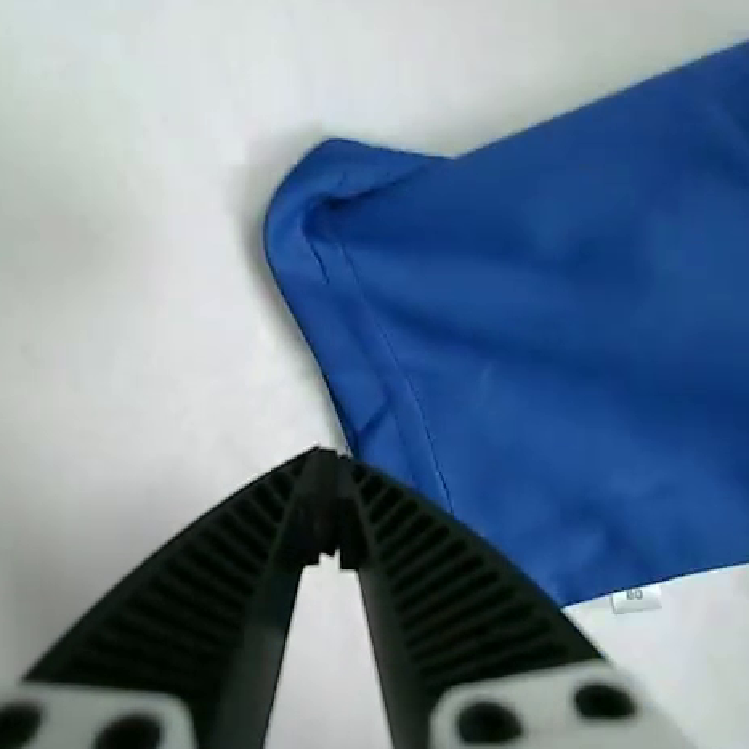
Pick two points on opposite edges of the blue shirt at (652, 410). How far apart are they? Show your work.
Actual size ~ 14.0 cm
Endpoints: (573, 113), (695, 572)
Size in the image = sqrt((695 - 573)**2 + (572 - 113)**2) = 475 px
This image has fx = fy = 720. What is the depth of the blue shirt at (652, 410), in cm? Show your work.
Depth = focal length * actual size / size in the image = 720 * 14.0 / 475 = 21.2 cm
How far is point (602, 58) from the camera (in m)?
0.185
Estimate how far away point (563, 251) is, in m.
0.198
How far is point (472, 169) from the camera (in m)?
0.193
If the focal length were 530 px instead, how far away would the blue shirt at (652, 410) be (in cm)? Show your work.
Depth = focal length * actual size / size in the image = 530 * 14.0 / 475 = 15.6 cm
